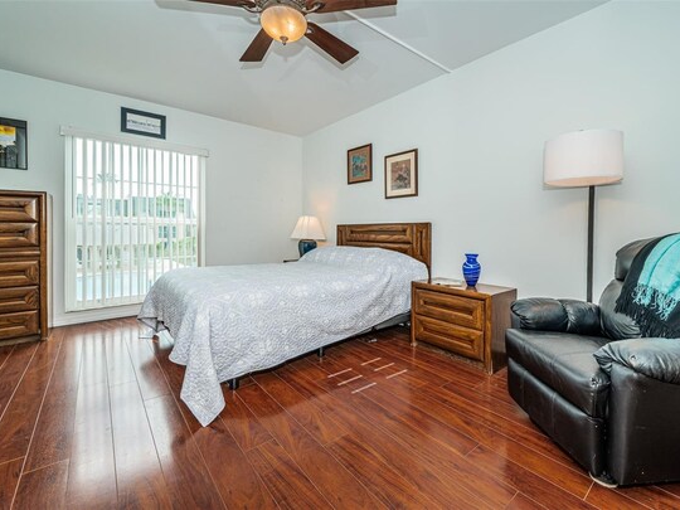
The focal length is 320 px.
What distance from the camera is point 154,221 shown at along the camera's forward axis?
416 cm

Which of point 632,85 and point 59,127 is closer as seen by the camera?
point 632,85

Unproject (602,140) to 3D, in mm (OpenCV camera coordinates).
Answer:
(1531, -666, 1800)

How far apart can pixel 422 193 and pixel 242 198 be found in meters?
2.67

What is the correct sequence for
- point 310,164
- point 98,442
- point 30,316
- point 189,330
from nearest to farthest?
point 98,442 → point 189,330 → point 30,316 → point 310,164

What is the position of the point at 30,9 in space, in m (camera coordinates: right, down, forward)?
(-2.21, -1.76, 2.46)

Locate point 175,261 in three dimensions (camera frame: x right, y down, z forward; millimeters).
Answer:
(-2123, 82, 4361)

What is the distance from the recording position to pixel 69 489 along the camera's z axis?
4.48 feet

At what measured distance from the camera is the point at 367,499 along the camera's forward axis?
1271 mm

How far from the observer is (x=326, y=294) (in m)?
2.55

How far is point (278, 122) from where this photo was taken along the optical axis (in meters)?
4.65

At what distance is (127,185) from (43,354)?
1.99 m

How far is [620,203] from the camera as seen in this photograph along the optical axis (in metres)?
2.12

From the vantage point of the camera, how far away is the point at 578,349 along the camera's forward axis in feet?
4.96

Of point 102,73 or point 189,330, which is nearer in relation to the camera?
point 189,330

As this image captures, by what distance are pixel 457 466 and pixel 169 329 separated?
2176mm

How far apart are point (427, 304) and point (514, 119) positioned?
1.74 metres

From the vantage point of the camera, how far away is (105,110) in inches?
150

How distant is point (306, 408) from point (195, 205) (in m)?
3.41

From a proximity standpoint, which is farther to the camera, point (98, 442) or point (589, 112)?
point (589, 112)

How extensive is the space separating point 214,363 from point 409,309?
1.84 meters

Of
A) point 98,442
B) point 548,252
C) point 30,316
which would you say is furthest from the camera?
point 30,316

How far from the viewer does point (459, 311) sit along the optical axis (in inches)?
99.5
